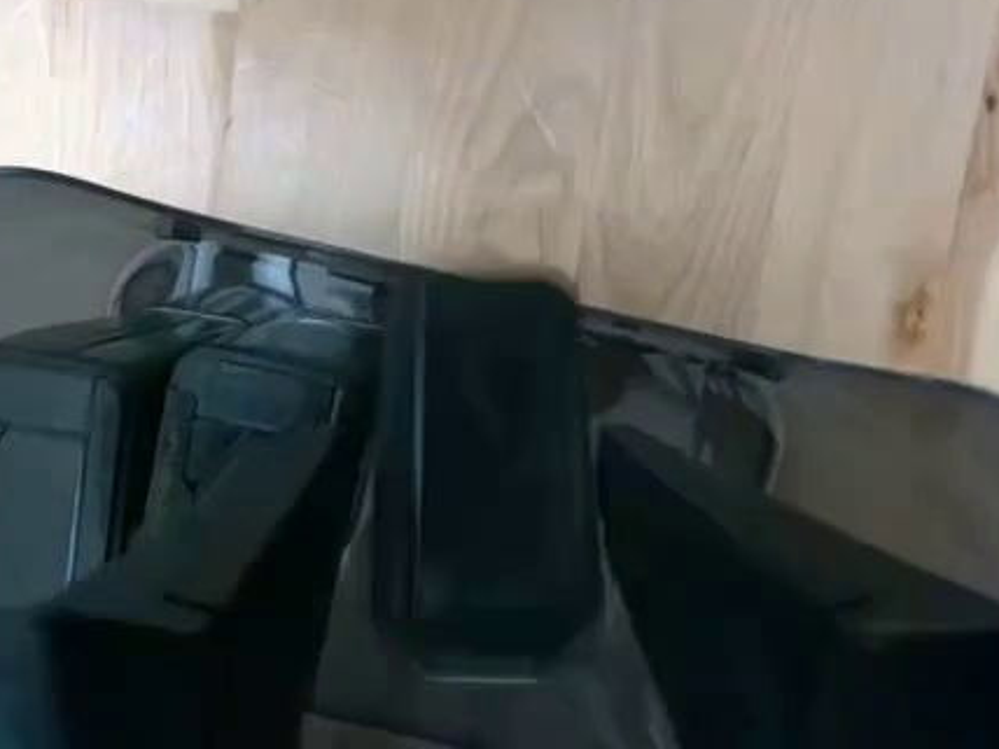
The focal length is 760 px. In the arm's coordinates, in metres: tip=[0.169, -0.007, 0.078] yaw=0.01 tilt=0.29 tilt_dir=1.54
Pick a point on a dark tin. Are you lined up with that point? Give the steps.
Dark tin: at (479, 458)
Where the gripper would land: (463, 468)
Offset right in the image ~ 0.000 m
Offset up in the image ~ 0.004 m
Image right, in the arm's axes = (cos(yaw), sin(yaw)) = (cos(0.01), sin(0.01)) = (1.000, 0.010)
Image up, in the arm's axes = (-sin(yaw), cos(yaw)) = (-0.010, 1.000)
Move = offset right * image right + offset up * image up = 0.000 * (1.000, 0.010) + 0.004 * (-0.010, 1.000) = (0.000, 0.004) m
Target = tip + move = (0.169, -0.007) + (0.000, 0.004) = (0.169, -0.003) m
Length of the move = sqrt(0.000**2 + 0.004**2) = 0.004 m
Lined up (within 0.02 m)? 0.004 < 0.02, so yes
